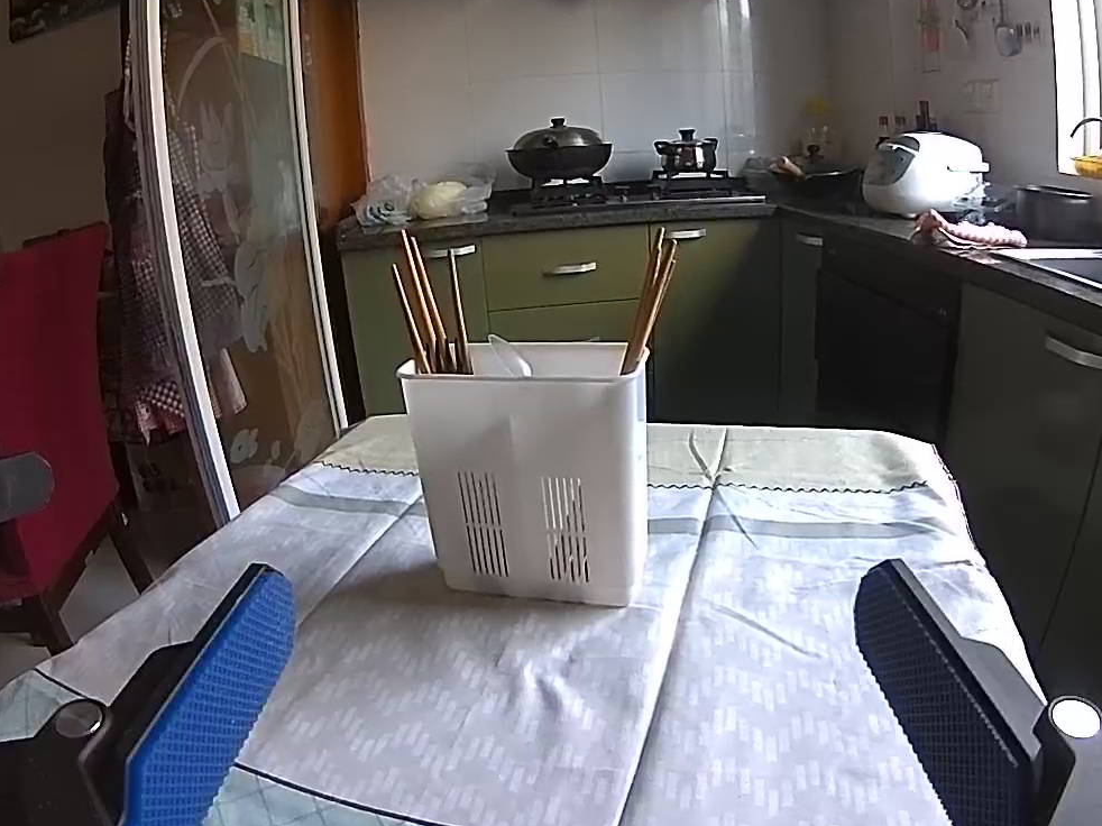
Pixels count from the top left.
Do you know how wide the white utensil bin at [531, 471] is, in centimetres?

14

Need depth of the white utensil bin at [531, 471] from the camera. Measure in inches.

16

